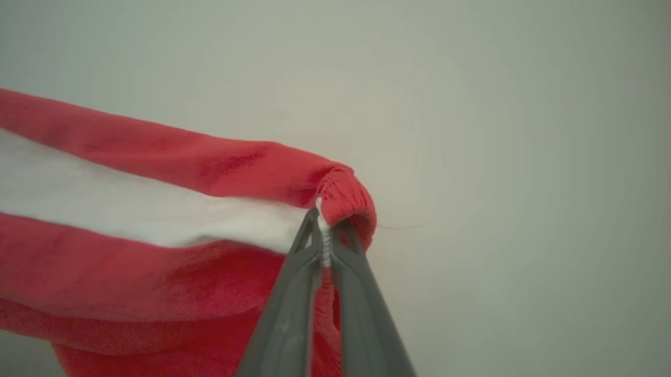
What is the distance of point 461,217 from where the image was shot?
7.83 inches
